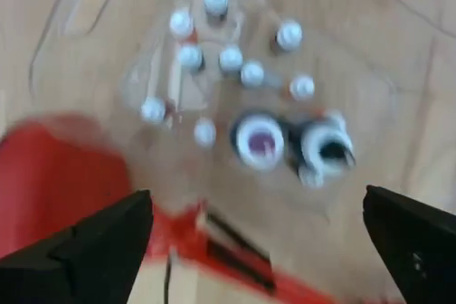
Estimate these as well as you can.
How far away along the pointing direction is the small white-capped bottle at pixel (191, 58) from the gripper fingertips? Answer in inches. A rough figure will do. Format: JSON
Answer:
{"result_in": 6}
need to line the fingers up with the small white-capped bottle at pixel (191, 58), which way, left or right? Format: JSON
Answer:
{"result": "left"}
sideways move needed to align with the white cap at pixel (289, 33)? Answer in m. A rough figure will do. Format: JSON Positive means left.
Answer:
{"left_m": -0.03}
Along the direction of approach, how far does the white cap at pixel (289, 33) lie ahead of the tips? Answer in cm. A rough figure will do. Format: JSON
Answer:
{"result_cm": 13}
